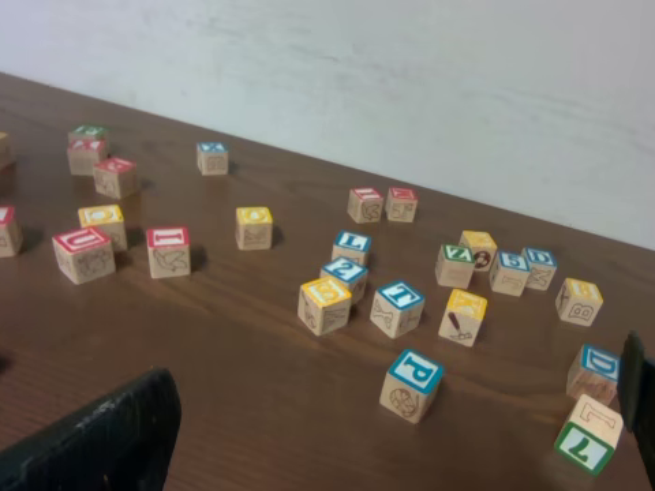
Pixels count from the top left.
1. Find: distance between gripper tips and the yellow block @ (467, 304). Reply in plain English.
From the end effector fingertips to the yellow block @ (467, 304) it is 27.4 cm.
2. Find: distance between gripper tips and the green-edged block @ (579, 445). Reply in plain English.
From the end effector fingertips to the green-edged block @ (579, 445) it is 24.3 cm.
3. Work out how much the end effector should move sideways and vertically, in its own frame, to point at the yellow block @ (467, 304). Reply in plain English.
To line the gripper up with the yellow block @ (467, 304) in its own frame, it should move 5.8 cm right and 12.5 cm down.
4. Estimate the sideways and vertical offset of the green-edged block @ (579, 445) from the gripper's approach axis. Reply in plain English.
The in-plane displacement from the gripper axis to the green-edged block @ (579, 445) amounts to 11.8 cm right and 16.5 cm down.
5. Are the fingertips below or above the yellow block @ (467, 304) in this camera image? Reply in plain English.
In the camera image, the fingertips are below the yellow block @ (467, 304).
